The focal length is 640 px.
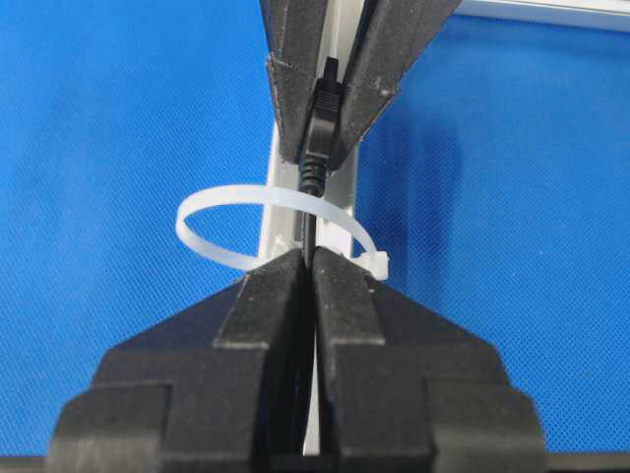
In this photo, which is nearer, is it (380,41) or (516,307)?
(380,41)

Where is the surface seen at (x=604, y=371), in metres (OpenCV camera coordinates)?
(0.096, 0.041, 0.209)

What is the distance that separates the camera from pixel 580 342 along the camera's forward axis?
213 mm

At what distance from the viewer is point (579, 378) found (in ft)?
0.679

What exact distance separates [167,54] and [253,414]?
0.721 feet

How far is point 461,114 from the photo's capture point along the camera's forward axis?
25.2cm

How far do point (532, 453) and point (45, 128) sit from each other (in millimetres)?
225

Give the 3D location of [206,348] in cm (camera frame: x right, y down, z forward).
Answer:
(-1.4, 1.3, 8.3)

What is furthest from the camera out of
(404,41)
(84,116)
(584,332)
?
(84,116)

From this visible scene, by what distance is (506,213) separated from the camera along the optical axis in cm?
23.3

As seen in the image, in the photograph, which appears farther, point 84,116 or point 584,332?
point 84,116

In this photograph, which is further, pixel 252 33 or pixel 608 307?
pixel 252 33

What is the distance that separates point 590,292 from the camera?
0.724 feet

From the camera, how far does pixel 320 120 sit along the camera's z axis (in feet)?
0.505

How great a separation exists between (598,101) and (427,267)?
0.345 ft

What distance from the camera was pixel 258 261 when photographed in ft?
0.614

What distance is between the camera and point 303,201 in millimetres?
164

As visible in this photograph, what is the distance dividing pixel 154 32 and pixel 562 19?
172 millimetres

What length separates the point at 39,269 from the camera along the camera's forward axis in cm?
21.7

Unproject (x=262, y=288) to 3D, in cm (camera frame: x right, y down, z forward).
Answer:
(-0.9, 0.8, 11.6)

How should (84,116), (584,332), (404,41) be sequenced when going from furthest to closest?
(84,116), (584,332), (404,41)

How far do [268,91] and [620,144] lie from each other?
0.457 ft

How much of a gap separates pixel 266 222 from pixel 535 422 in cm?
13.6
